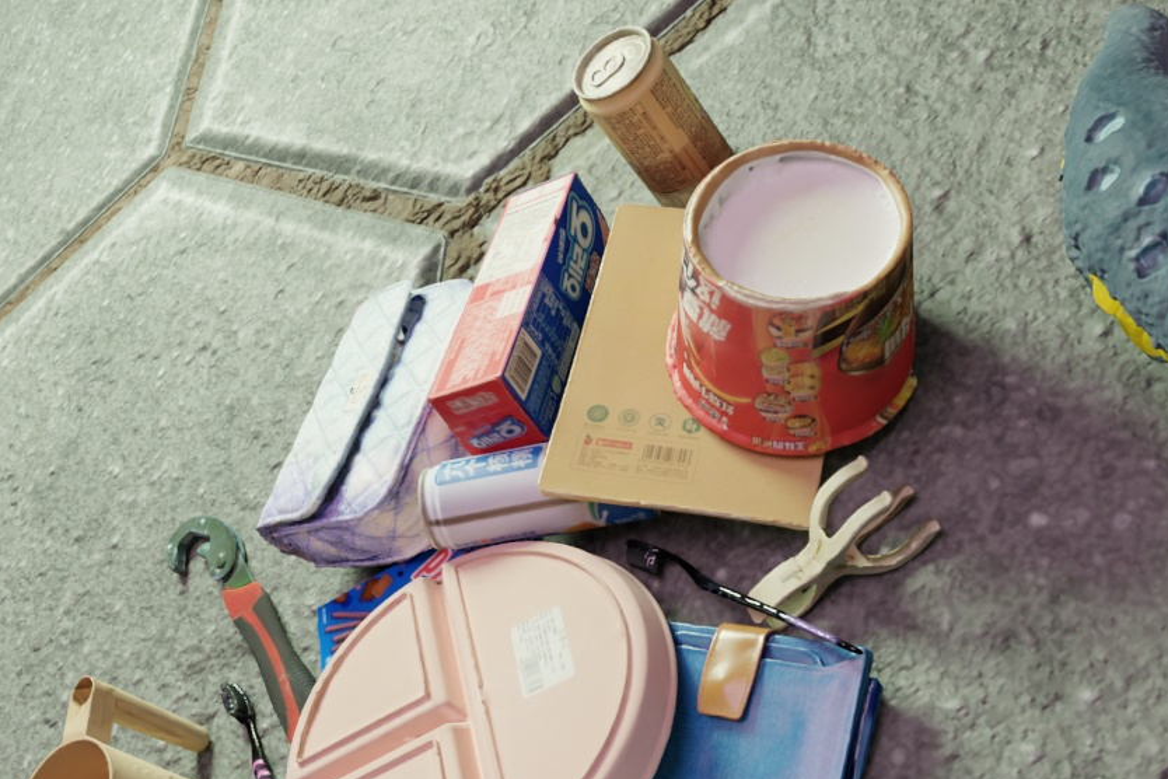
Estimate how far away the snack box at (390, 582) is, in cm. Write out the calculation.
Edge pixels: (319, 666), (476, 547)
Real size parallel to the image plane ≈ 12.0 cm
Size in the image = √((476 − 319)² + (666 − 547)²) = 197 px
Focal length ≈ 1290 px
Distance from the camera = focal length × real size / size in the image = 1290 × 12.0 / 197 = 78.6 cm
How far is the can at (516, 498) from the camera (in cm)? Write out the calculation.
Edge pixels: (437, 546), (654, 510)
Real size parallel to the image plane ≈ 12.6 cm
Size in the image = √((654 − 437)² + (546 − 510)²) = 220 px
Distance from the camera = focal length × real size / size in the image = 1290 × 12.6 / 220 = 73.9 cm
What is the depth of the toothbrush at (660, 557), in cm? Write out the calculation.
Edge pixels: (625, 556), (862, 648)
Real size parallel to the image plane ≈ 13.0 cm
Size in the image = √((862 − 625)² + (648 − 556)²) = 254 px
Distance from the camera = focal length × real size / size in the image = 1290 × 13.0 / 254 = 66.0 cm
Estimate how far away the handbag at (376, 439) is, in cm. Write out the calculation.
Edge pixels: (432, 283), (334, 567)
Real size parallel to the image plane ≈ 19.5 cm
Size in the image = √((432 − 334)² + (567 − 283)²) = 300 px
Distance from the camera = focal length × real size / size in the image = 1290 × 19.5 / 300 = 83.8 cm
